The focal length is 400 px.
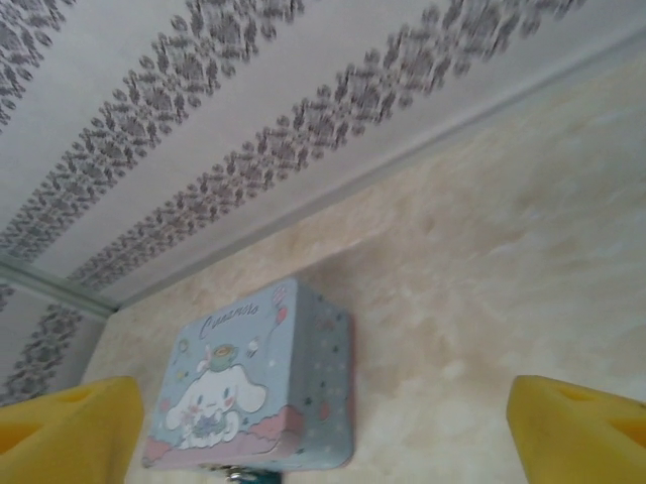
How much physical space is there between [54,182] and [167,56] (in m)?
0.30

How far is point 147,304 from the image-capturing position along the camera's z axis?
71.6cm

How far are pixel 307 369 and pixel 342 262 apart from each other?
0.476 feet

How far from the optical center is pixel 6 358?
0.72 meters

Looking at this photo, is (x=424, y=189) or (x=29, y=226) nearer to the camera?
(x=424, y=189)

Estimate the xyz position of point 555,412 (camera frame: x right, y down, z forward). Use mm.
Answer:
(45, 32, 76)

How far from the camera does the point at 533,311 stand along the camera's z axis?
9.93 inches

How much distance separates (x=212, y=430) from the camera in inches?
11.38

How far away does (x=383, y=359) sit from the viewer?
31.2 cm

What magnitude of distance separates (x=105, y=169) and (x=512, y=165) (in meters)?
0.49

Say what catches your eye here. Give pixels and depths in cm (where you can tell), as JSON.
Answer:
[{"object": "padlock", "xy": [242, 477]}, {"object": "tin", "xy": [252, 388], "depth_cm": 28.1}]

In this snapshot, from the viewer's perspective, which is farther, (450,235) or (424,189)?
(424,189)

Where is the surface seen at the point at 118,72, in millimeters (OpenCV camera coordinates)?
(-210, -179, 404)

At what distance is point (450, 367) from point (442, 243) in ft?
0.34

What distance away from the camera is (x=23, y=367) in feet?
2.42

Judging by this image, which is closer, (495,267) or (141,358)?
(495,267)

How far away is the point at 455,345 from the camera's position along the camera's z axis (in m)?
0.28

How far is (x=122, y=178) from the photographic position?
53.8 centimetres
